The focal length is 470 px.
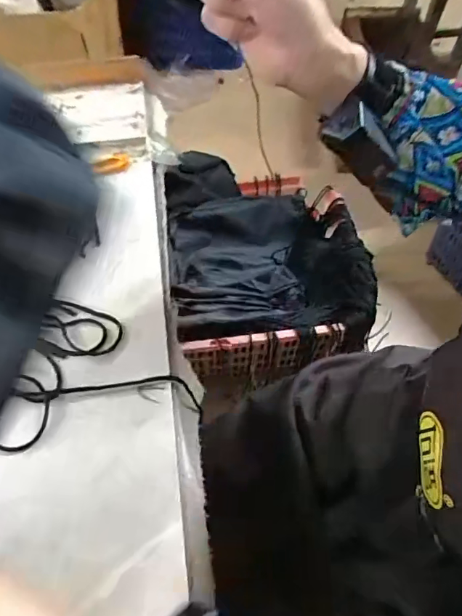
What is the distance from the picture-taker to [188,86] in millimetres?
1791

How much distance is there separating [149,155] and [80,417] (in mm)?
318

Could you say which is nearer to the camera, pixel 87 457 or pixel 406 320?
pixel 87 457

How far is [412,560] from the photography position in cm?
42.3

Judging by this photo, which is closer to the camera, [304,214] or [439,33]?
[304,214]

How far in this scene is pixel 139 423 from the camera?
401 mm

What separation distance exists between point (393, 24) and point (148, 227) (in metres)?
1.41

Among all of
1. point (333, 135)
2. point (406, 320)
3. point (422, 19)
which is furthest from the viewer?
point (422, 19)

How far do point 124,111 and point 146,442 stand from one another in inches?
15.98

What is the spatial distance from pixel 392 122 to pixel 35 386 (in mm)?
369

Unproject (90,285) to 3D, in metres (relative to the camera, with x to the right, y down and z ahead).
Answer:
(-0.140, -0.022, 0.464)

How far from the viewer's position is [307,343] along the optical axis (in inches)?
41.29

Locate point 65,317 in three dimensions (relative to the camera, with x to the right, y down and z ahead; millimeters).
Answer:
(-156, 9, 439)

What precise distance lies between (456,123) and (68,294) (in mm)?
375

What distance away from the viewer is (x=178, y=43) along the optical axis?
176.5 cm

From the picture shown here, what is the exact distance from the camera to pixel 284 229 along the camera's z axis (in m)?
1.13

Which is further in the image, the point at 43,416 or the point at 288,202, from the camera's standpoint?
the point at 288,202

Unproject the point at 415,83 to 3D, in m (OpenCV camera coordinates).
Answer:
(0.143, -0.174, 0.363)

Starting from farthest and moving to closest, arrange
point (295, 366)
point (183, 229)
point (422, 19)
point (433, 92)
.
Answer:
point (422, 19), point (295, 366), point (183, 229), point (433, 92)

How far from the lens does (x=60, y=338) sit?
16.94 inches

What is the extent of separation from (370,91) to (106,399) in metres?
0.33

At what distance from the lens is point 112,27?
4.812ft

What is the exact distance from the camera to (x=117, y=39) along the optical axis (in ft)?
4.95
